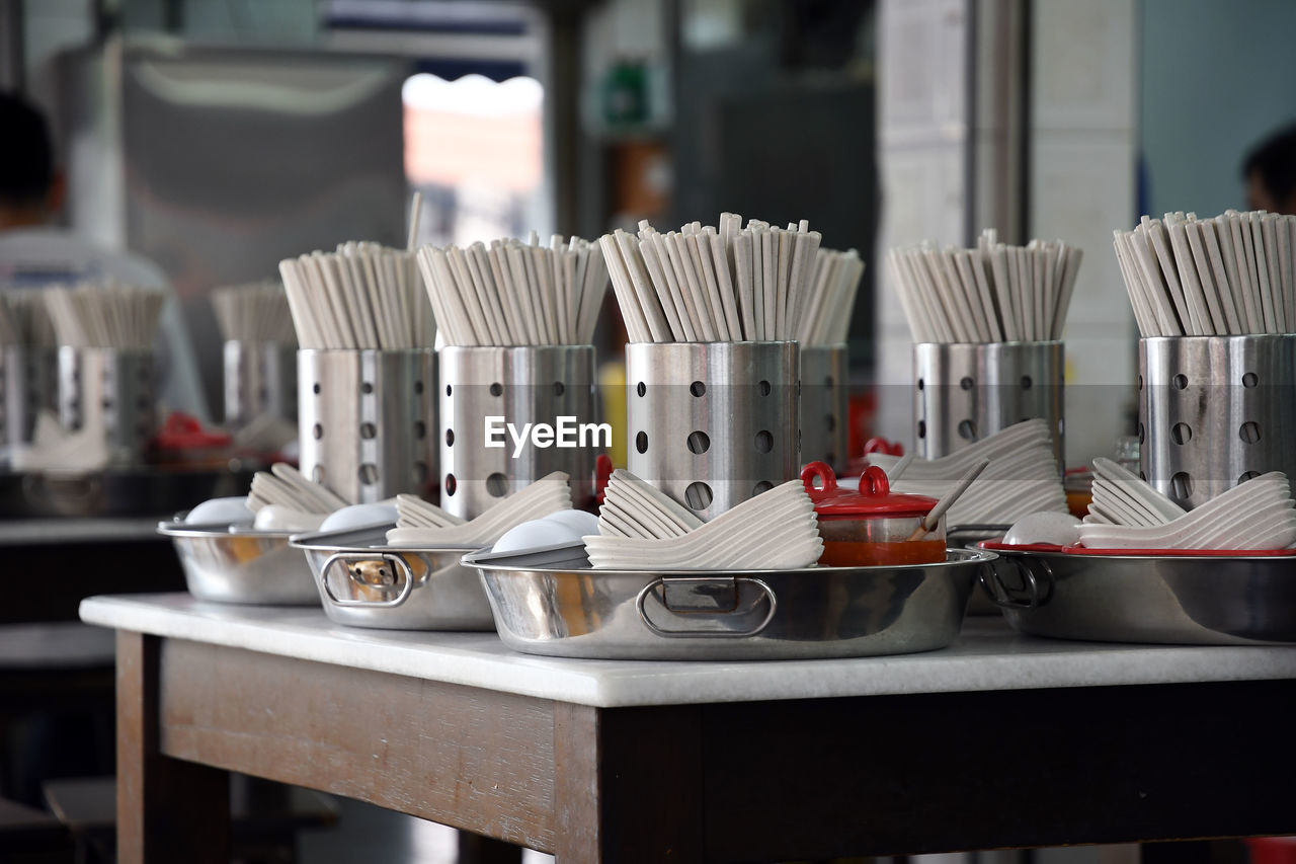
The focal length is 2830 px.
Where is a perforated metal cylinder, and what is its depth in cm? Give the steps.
Location: (517, 406)
Endpoints: (440, 471), (592, 373)
Size in the image = sqrt((592 - 440)**2 + (471 - 373)**2) = 181 px
Actual size ~ 11.8 cm
Depth = focal length * actual size / size in the image = 2830 * 11.8 / 181 = 184.5 cm
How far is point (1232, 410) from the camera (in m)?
1.73
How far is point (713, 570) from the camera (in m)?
1.59
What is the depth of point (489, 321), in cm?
184.2
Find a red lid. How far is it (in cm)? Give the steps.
Location: (862, 498)
Endpoints: (801, 481), (934, 506)
Size in the image = sqrt((934 - 801)**2 + (506 - 481)**2) = 135 px
Actual size ~ 7.9 cm
Depth = focal length * actual size / size in the image = 2830 * 7.9 / 135 = 165.6 cm
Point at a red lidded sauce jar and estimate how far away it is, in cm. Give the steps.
Location: (871, 522)
Endpoints: (801, 481), (944, 553)
Size in the image = sqrt((944 - 801)**2 + (553 - 481)**2) = 160 px
Actual size ~ 9.3 cm
Depth = focal length * actual size / size in the image = 2830 * 9.3 / 160 = 164.5 cm
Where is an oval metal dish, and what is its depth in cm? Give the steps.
Location: (721, 609)
Endpoints: (491, 605), (962, 609)
Size in the image = sqrt((962 - 491)**2 + (609 - 605)**2) = 471 px
Actual size ~ 26.5 cm
Depth = focal length * actual size / size in the image = 2830 * 26.5 / 471 = 159.2 cm
